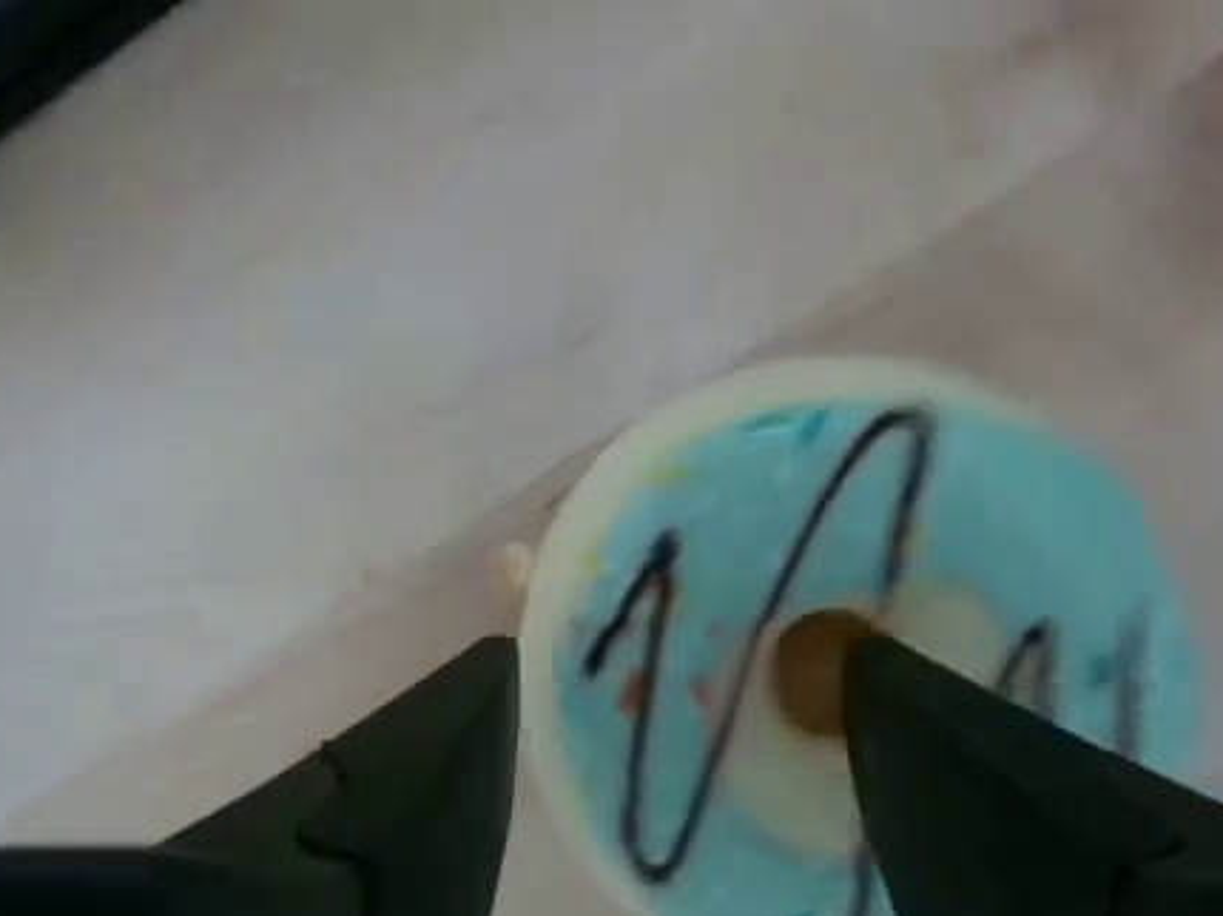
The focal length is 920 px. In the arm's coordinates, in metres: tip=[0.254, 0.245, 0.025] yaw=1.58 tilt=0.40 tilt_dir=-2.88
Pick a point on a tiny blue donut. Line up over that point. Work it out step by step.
Tiny blue donut: pixel (840, 499)
Spot straight below the gripper: (689, 682)
Gap right in the picture ≈ 0.018 m
Gap up in the picture ≈ 0.022 m
Picture right, in the arm's axes = (cos(yaw), sin(yaw)) = (cos(1.58), sin(1.58)) = (-0.009, 1.000)
Picture up, in the arm's axes = (-sin(yaw), cos(yaw)) = (-1.000, -0.009)
Move = gap right × picture right + gap up × picture up = 0.018 × (-0.009, 1.000) + 0.022 × (-1.000, -0.009) = (-0.022, 0.018) m
New position = tip + move = (0.254, 0.245) + (-0.022, 0.018) = (0.232, 0.263) m
Length of the move = √((-0.022)² + 0.018²) = 0.028 m
Lined up before the move (within 0.02 m)? 0.028 ≥ 0.02, so no
